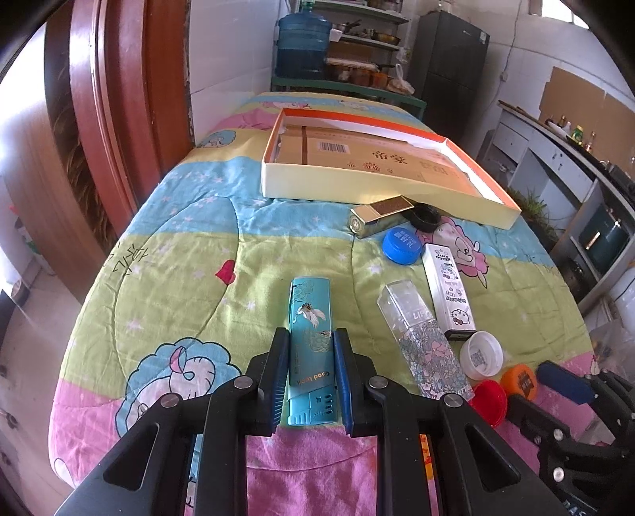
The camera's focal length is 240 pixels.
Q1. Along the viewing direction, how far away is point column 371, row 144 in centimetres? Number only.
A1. 31.7

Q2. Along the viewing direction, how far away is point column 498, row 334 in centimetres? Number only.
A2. 13.7

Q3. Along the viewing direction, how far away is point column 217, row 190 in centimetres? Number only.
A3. 20.8

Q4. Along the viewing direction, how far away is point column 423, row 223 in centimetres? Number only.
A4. 19.6

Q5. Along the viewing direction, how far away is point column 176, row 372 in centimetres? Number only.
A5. 10.4

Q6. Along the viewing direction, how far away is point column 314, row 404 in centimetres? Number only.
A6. 9.9

